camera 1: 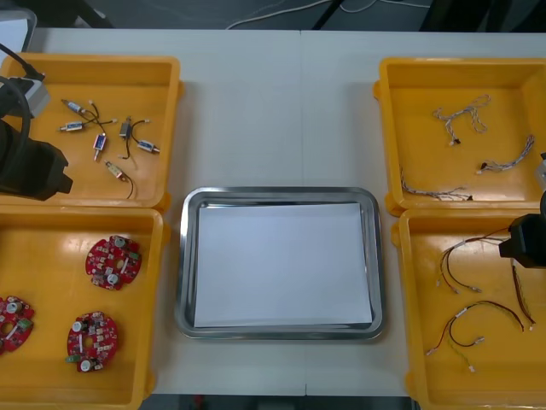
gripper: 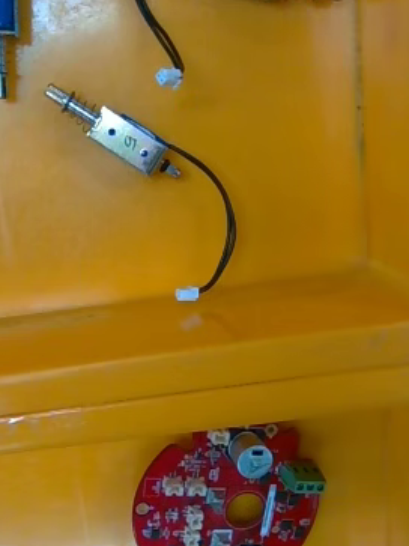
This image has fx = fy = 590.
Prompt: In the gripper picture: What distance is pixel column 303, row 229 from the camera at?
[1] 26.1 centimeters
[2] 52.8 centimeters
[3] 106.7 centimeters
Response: [1]

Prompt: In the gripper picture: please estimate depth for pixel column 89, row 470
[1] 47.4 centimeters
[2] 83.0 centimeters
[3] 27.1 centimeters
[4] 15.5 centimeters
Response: [3]

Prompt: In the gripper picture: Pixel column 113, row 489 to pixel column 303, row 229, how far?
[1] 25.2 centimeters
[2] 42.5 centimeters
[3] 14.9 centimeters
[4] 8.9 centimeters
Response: [3]

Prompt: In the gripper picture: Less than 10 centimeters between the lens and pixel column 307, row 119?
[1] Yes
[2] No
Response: [2]

